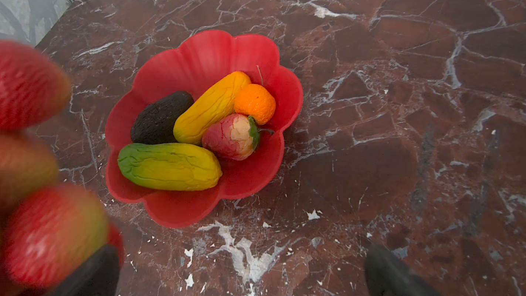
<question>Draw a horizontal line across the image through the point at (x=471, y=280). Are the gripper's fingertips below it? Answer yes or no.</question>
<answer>No.</answer>
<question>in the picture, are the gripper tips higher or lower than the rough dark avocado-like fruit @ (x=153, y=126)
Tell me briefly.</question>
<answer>In the picture, the gripper tips appear lower than the rough dark avocado-like fruit @ (x=153, y=126).</answer>
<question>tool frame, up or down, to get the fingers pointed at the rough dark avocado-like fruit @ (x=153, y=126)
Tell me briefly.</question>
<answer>It's down.</answer>
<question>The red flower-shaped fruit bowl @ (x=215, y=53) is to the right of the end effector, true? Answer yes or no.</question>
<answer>no</answer>
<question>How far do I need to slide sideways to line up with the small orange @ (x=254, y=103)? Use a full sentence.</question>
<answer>Lining my fingers up with the small orange @ (x=254, y=103) takes a sideways move of 2.1 centimeters right.</answer>
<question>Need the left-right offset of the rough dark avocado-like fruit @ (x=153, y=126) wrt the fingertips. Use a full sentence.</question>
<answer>The sideways correction needed to align the end effector with the rough dark avocado-like fruit @ (x=153, y=126) is 10.5 centimeters left.</answer>
